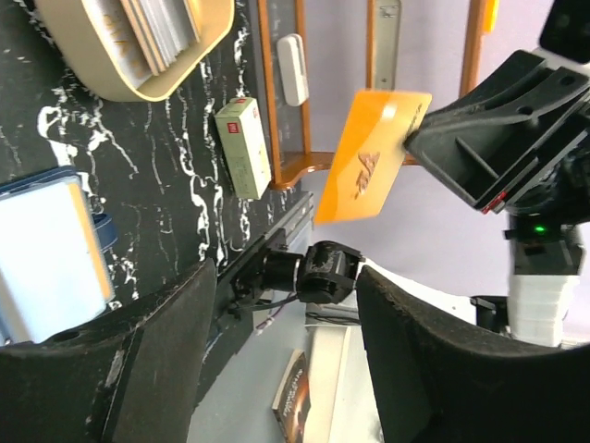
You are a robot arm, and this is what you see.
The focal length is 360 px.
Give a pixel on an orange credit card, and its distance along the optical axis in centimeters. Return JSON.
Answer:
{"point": [374, 154], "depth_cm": 20.9}
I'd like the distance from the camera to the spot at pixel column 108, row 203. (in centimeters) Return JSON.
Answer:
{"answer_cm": 27.6}
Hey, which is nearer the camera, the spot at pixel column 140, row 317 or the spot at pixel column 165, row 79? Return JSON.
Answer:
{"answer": "spot at pixel column 140, row 317"}
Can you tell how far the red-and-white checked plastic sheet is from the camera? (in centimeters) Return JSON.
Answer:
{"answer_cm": null}
